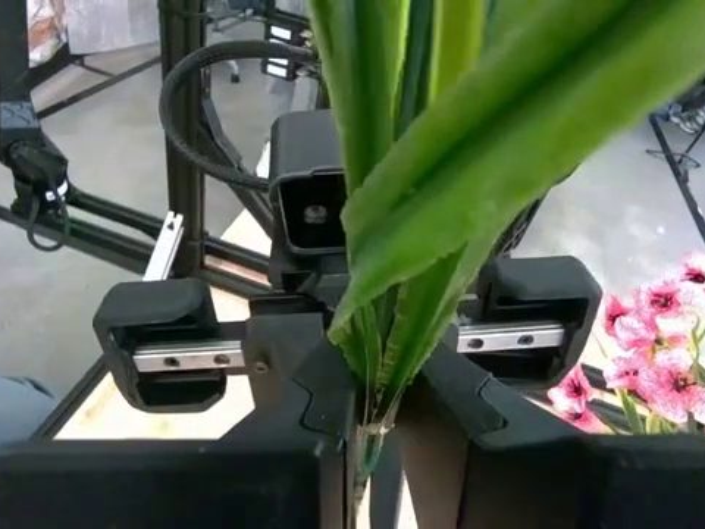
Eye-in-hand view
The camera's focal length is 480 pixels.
The spot at pixel <646, 200> sits deeper in the scene than the spot at pixel <194, 247>, by 225.4 cm.
In camera coordinates, the spot at pixel <570, 300> has a depth of 17.6 cm.
From the lens, the spot at pixel <391, 504> is about 13.3 cm away.
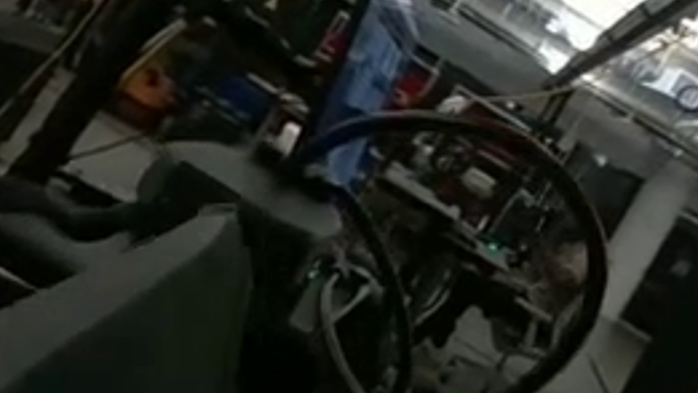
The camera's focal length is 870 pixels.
The spot at pixel <30, 148> sits deeper in the scene than the spot at pixel <191, 311>, by 109.7 cm.
In camera coordinates, the spot at pixel <223, 311> has a depth of 10.3 cm.
From the lens, the spot at pixel <672, 135> is about 513.8 cm away.
